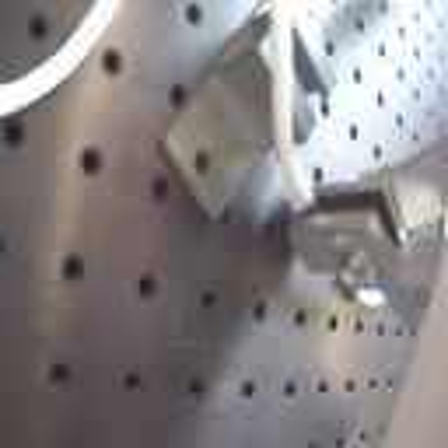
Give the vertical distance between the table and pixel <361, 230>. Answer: Approx. 4.8 cm
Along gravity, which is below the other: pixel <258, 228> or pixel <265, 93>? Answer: Pixel <258, 228>
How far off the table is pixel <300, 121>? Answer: Approx. 2.8 cm
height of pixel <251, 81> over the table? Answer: Approx. 1.8 cm
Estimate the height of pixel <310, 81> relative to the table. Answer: Approx. 2.3 cm
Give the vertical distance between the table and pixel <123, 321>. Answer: Approx. 0.0 cm
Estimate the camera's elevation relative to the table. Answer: Approx. 10.8 cm
